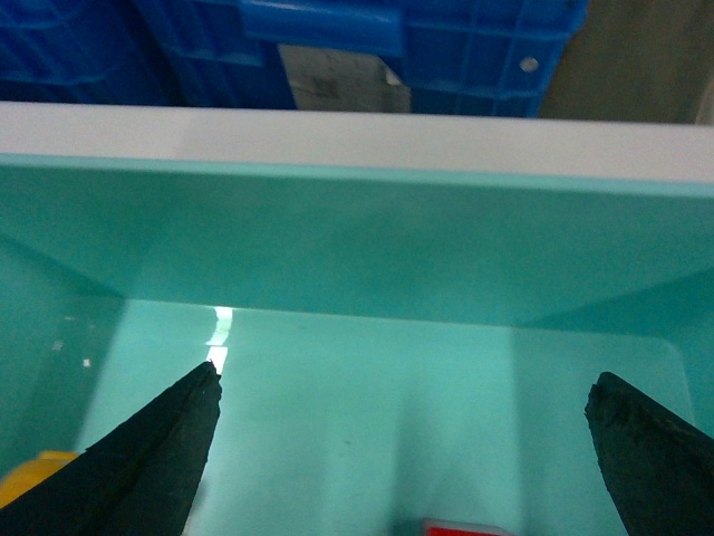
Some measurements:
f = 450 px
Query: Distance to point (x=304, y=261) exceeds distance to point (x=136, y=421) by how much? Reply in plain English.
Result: 3.9in more distance.
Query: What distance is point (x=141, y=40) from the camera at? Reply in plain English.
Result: 13.9in or so.
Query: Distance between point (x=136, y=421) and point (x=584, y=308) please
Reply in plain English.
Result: Around 7.0in.
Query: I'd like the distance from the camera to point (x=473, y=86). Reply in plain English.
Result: 12.3in, roughly.
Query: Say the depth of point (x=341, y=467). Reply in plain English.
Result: 7.5in from the camera.
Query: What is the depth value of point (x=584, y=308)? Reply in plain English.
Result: Somewhere near 7.6in.
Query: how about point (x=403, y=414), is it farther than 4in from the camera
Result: yes
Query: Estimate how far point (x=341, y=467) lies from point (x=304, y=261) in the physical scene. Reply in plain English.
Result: About 3.5in apart.
